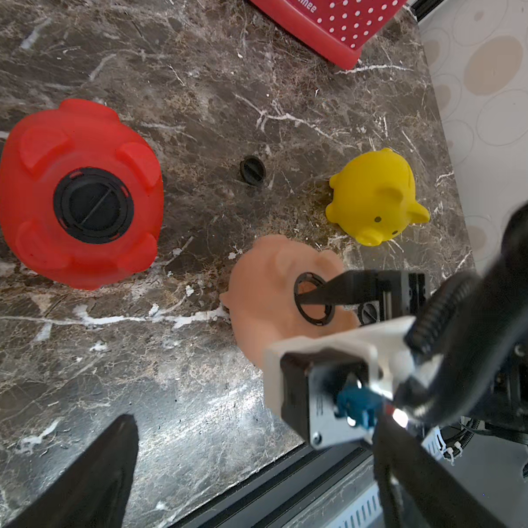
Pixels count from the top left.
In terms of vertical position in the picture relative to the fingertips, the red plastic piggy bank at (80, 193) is further up.
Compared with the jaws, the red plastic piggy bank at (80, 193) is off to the left.
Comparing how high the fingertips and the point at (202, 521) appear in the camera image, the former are higher.
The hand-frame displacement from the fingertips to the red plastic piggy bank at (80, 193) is 10.6 cm to the left, 4.2 cm up and 11.7 cm forward.
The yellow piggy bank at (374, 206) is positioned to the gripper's right.
